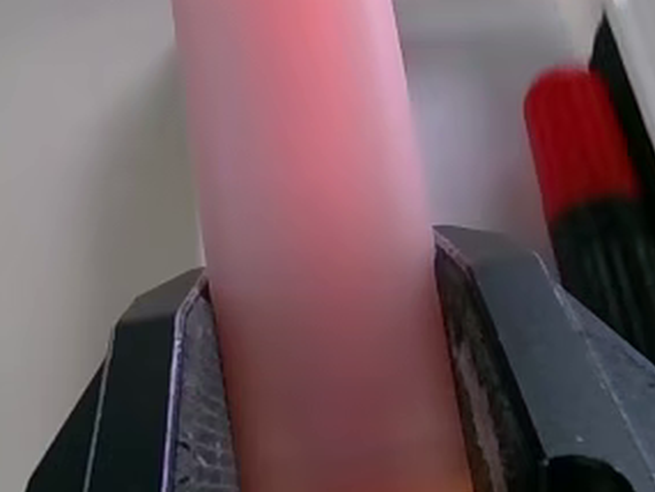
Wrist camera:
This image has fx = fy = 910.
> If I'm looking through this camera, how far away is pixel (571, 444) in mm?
64 mm
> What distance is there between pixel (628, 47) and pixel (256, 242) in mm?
124 mm
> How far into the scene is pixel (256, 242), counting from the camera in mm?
92 mm
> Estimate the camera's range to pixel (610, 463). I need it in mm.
63 mm
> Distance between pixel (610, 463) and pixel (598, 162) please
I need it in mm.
118 mm
